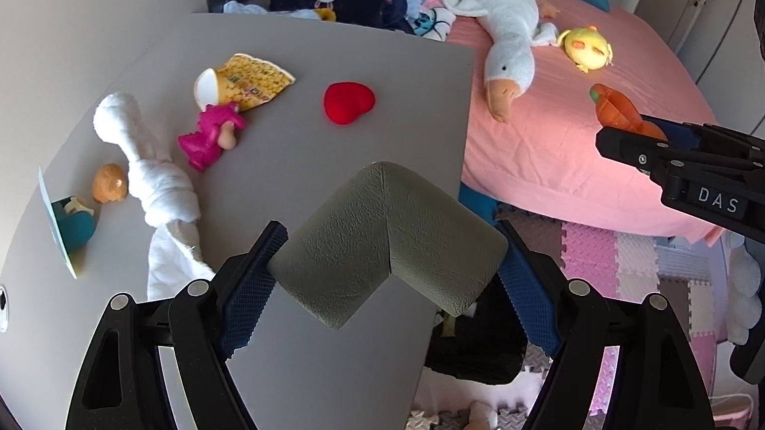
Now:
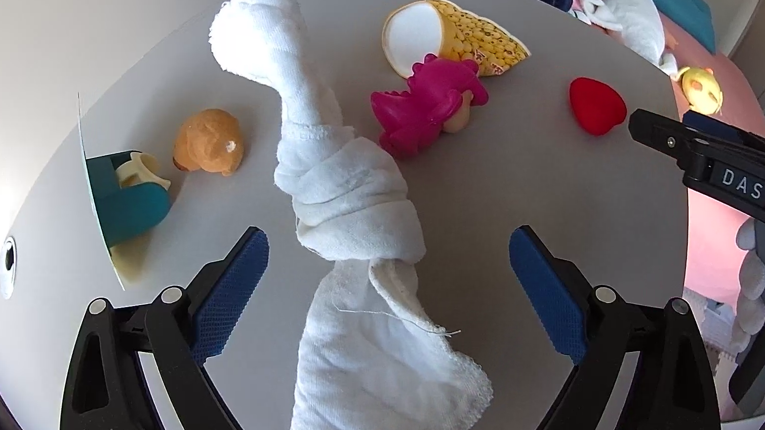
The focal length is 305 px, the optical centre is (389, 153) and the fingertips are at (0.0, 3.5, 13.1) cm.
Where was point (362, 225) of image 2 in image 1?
[160, 203]
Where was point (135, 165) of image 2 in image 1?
[73, 203]
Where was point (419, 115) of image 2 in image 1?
[202, 144]
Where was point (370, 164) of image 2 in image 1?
[166, 175]
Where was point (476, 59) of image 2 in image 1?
[246, 97]
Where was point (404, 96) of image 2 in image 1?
[196, 134]
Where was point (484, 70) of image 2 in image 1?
[253, 102]
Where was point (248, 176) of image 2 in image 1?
[132, 199]
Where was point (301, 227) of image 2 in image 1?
[144, 213]
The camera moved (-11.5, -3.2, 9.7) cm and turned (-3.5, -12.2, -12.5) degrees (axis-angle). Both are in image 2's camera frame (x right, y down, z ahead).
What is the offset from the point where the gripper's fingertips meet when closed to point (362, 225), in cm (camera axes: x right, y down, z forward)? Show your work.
In image 1: (160, 203)
Lens distortion: too large to triangulate
Depth by eye ≈ 10.3 cm
Right of the camera = (x - centre x) × depth / focal length = (362 - 389) × 10.3 / 305 = -0.9 cm
Down from the camera = (y - centre y) × depth / focal length = (225 - 153) × 10.3 / 305 = 2.4 cm
From the fingertips = (right, down, depth) - fingertips = (-0.9, 2.4, 10.3) - (0.0, 3.5, 13.1) = (-0.9, -1.1, -2.8) cm
Between the fingers? maybe
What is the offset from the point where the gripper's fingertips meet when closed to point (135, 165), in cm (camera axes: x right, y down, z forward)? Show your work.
In image 1: (73, 203)
Lens distortion: too large to triangulate
Depth by eye ≈ 12.0 cm
Right of the camera ≈ -13.6 cm
Down from the camera ≈ 0.6 cm
From the fingertips = (right, down, depth) - fingertips = (-13.6, 0.6, 12.0) - (0.0, 3.5, 13.1) = (-13.6, -2.9, -1.1) cm
Between the fingers? no
